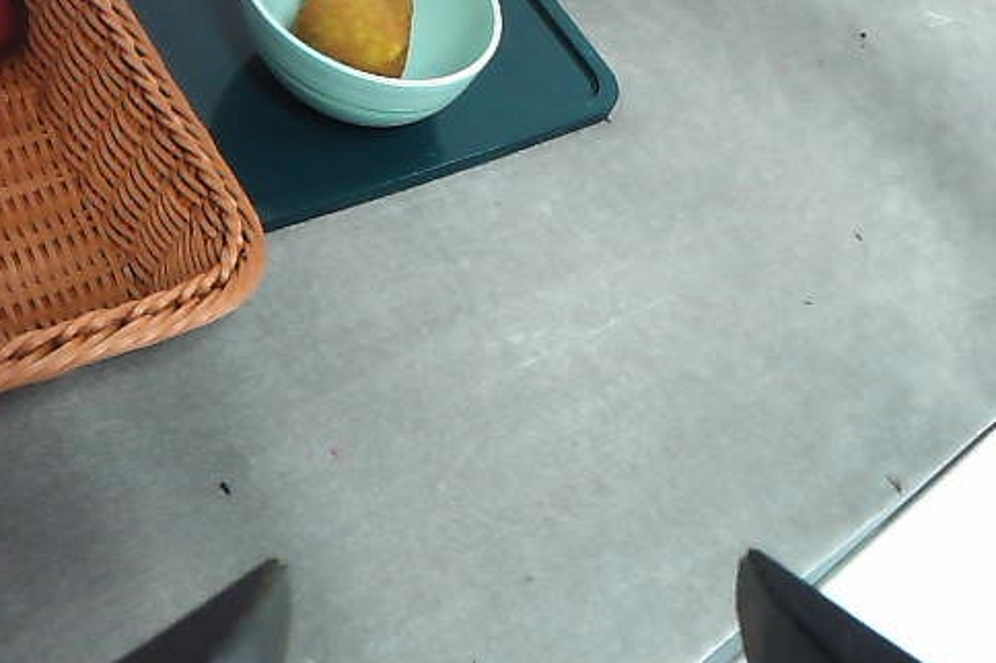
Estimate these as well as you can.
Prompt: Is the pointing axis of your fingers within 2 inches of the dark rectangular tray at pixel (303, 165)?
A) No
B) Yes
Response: A

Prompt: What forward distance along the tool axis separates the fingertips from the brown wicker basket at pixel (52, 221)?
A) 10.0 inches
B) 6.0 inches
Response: A

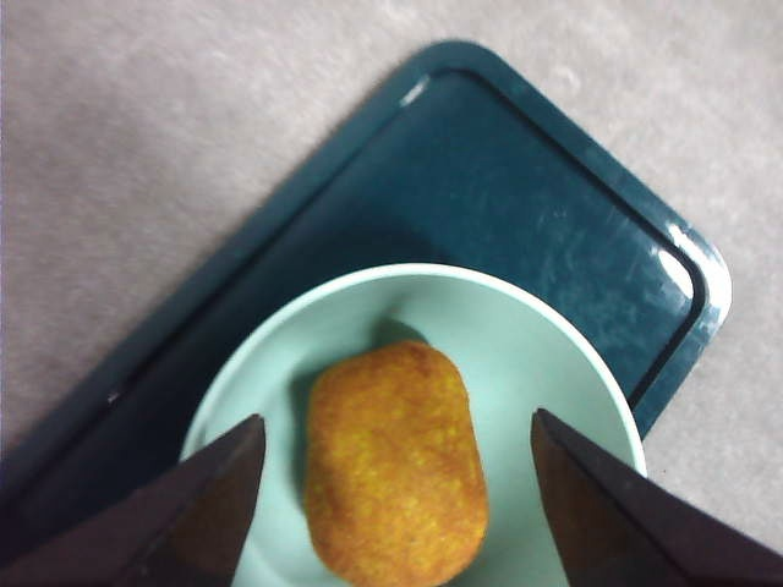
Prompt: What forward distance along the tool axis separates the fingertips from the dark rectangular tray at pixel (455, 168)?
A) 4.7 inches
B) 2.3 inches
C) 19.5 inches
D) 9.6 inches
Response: A

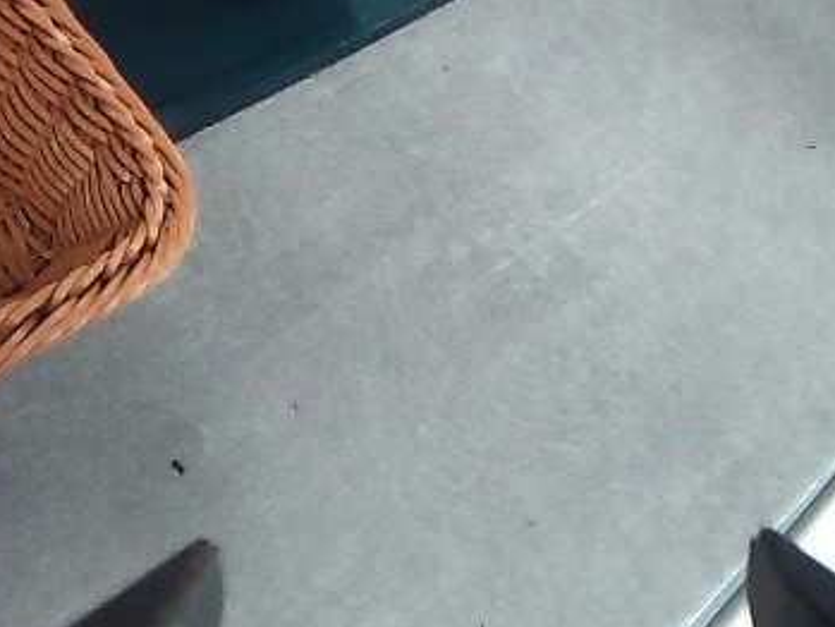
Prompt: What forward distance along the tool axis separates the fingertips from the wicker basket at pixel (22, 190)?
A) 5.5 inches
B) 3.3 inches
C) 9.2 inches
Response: C

